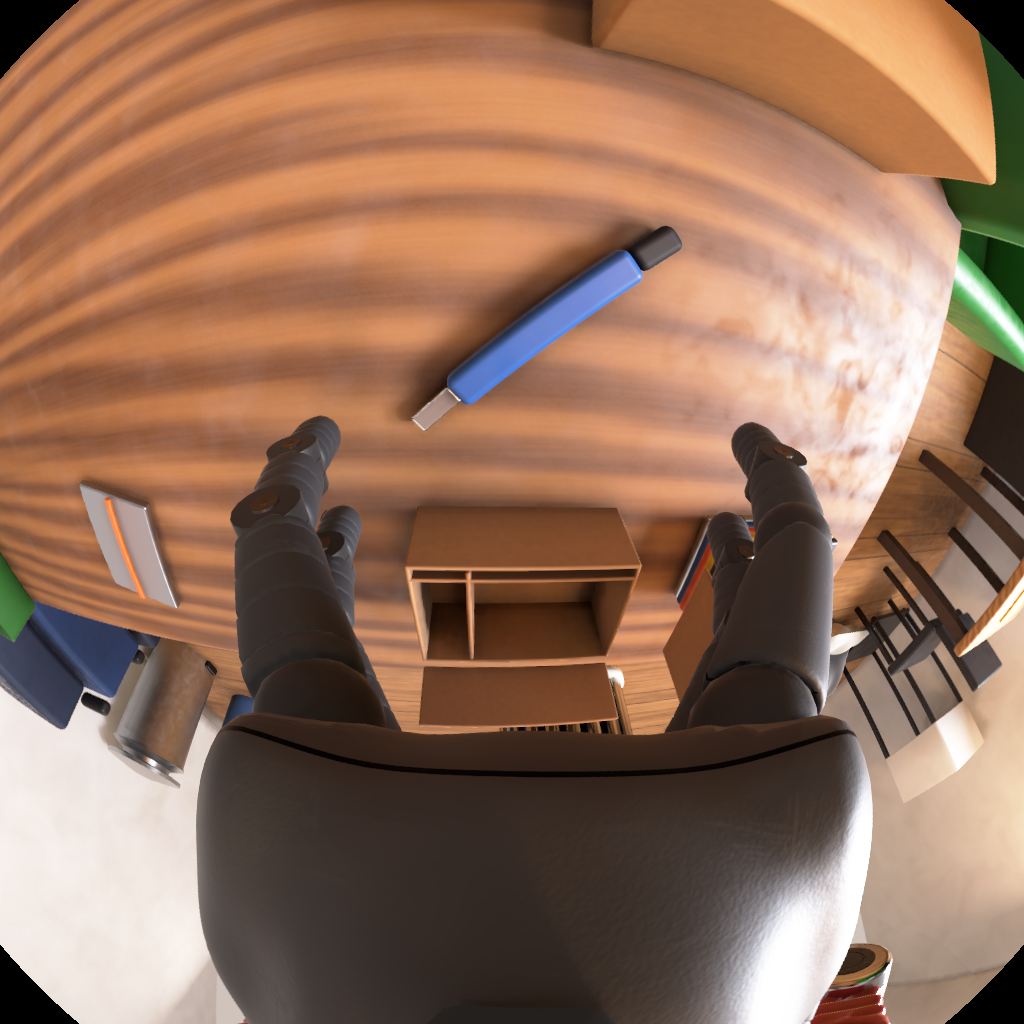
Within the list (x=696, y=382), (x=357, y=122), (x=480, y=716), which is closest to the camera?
(x=357, y=122)

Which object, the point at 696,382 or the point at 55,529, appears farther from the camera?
the point at 55,529

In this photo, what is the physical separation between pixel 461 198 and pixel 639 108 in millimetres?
110

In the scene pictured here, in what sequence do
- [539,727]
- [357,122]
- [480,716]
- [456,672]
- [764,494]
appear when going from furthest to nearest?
[539,727], [456,672], [480,716], [357,122], [764,494]

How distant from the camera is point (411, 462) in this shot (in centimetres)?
25.0

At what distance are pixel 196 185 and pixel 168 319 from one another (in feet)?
0.289

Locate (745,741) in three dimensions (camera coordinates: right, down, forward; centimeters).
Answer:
(2.4, 2.4, 3.2)

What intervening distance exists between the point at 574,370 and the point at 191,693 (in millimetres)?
2288

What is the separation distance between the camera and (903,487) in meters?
1.188

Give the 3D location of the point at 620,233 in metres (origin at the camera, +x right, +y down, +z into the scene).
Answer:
(0.057, -0.147, 0.173)

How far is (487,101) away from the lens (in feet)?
0.413

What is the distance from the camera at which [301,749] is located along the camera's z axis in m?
0.031

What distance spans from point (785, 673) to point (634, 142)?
0.773ft

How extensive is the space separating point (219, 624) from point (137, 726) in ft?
5.992

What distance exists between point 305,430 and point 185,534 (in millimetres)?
278

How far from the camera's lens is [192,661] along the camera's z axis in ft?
5.028

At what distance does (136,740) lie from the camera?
104.8 centimetres

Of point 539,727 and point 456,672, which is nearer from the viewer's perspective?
point 456,672

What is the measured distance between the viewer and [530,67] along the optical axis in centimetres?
11.3

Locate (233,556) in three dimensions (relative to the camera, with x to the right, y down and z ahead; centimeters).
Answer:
(-24.0, 3.8, 29.0)

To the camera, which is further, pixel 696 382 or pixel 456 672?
pixel 456 672

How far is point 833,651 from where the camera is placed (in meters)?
1.691

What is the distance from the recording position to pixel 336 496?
262mm
